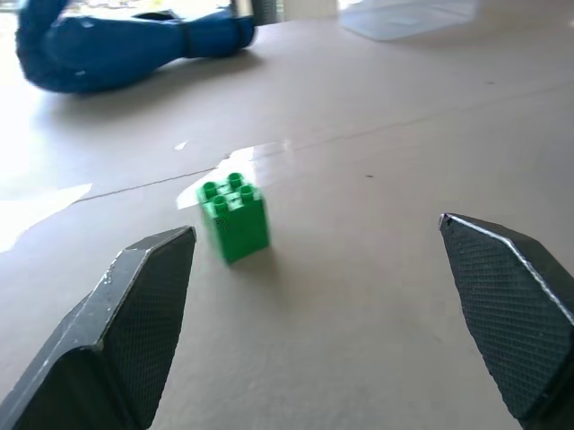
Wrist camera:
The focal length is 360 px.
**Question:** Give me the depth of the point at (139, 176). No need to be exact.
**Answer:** 275 millimeters

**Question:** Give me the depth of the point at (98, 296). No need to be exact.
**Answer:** 64 millimeters

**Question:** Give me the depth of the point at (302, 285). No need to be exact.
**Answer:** 183 millimeters

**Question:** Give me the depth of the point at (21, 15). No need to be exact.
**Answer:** 365 millimeters

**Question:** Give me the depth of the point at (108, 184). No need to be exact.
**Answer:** 269 millimeters

